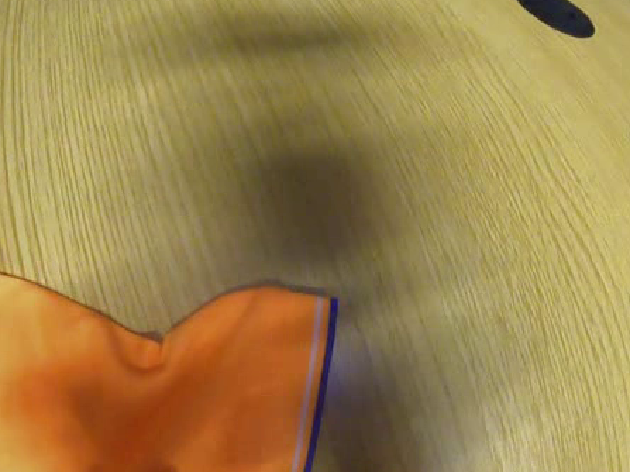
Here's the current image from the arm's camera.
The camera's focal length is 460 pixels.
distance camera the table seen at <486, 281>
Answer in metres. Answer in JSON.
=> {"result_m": 0.147}
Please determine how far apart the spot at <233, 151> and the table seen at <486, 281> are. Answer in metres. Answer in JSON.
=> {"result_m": 0.101}
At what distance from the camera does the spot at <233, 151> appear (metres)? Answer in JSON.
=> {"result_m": 0.156}
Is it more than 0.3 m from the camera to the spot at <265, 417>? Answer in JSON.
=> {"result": false}
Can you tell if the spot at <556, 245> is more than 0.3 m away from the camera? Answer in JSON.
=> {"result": false}
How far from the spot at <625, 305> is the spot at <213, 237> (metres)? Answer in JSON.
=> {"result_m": 0.161}
